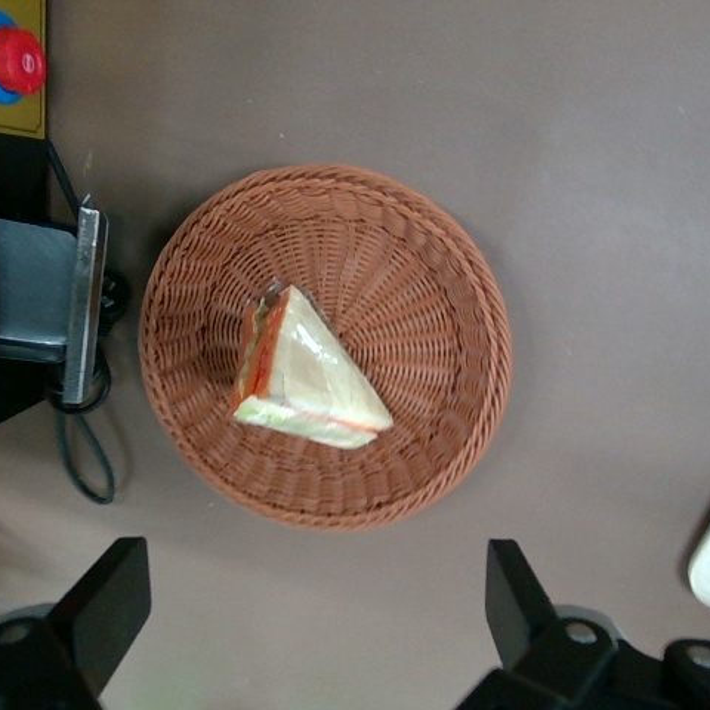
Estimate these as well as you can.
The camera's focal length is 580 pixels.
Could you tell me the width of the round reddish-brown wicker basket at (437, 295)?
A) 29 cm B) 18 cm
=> A
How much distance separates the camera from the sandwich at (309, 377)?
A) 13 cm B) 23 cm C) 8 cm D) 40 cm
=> D
